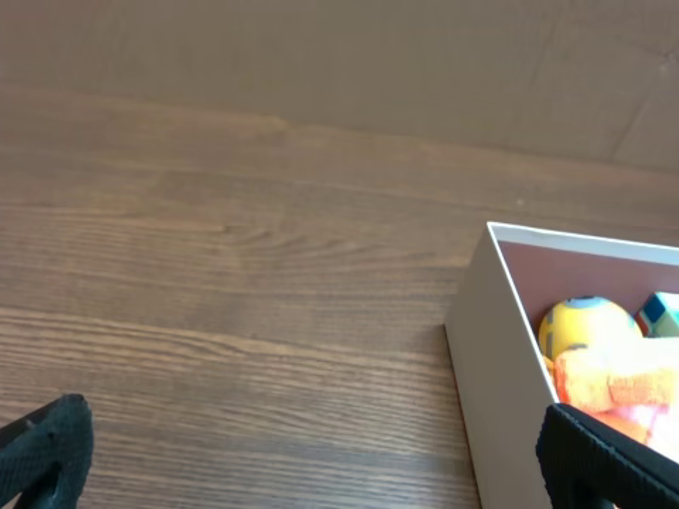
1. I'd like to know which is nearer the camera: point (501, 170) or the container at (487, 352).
the container at (487, 352)
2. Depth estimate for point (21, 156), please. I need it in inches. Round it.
around 17 in
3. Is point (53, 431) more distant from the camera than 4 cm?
yes
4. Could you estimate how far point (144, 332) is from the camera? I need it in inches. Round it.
around 12 in
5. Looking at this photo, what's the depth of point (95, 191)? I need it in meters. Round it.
around 0.41 m
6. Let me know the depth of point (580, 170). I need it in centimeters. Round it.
around 60 cm
